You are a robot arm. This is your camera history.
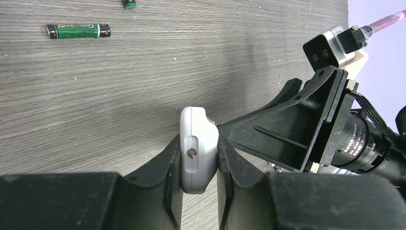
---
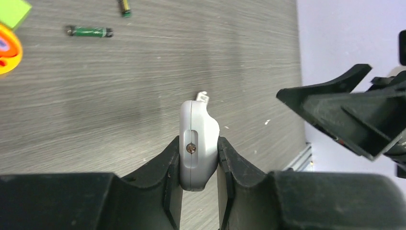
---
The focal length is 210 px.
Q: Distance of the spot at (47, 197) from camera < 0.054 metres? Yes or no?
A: yes
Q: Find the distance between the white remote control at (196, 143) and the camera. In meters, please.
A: 0.106
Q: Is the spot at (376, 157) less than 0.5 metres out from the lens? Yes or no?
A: yes
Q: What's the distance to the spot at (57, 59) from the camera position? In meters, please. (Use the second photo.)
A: 0.197
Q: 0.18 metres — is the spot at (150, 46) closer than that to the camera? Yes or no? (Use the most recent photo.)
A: no
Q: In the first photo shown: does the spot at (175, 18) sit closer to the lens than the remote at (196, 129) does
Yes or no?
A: no
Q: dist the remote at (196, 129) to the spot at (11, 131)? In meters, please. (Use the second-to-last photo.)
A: 0.131
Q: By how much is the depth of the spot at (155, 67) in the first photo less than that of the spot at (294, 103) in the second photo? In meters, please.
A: 0.057
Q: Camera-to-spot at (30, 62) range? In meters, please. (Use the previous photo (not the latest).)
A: 0.145
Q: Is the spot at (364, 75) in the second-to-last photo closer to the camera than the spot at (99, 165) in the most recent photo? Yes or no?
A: no
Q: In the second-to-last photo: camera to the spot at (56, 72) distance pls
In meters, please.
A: 0.154
